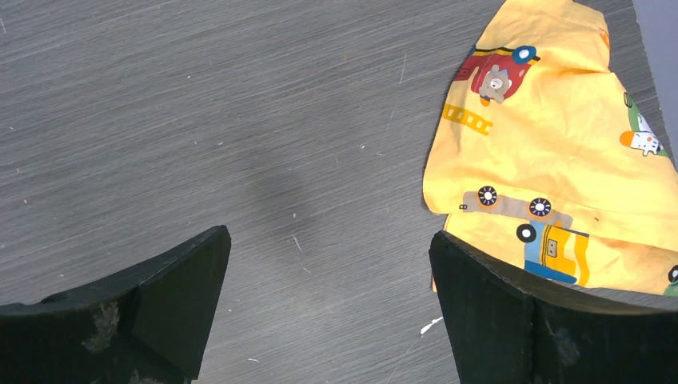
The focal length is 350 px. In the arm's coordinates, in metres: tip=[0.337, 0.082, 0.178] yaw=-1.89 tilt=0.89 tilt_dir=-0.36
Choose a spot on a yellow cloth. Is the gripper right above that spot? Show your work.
Yellow cloth: pixel (552, 180)
Going straight down, the gripper lands at: (320, 219)
Gap right in the picture ≈ 0.199 m
Gap up in the picture ≈ 0.035 m
Picture right, in the arm's axes = (cos(yaw), sin(yaw)) = (cos(-1.89), sin(-1.89)) = (-0.314, -0.949)
Picture up, in the arm's axes = (-sin(yaw), cos(yaw)) = (0.949, -0.314)
Move = gap right · picture right + gap up · picture up = 0.199 · (-0.314, -0.949) + 0.035 · (0.949, -0.314) = (-0.029, -0.200) m
Target = tip + move = (0.337, 0.082) + (-0.029, -0.200) = (0.308, -0.118) m
Distance to move = √((-0.029)² + (-0.200)²) = 0.202 m
Lined up (within 0.02 m)? 0.202 ≥ 0.02, so no
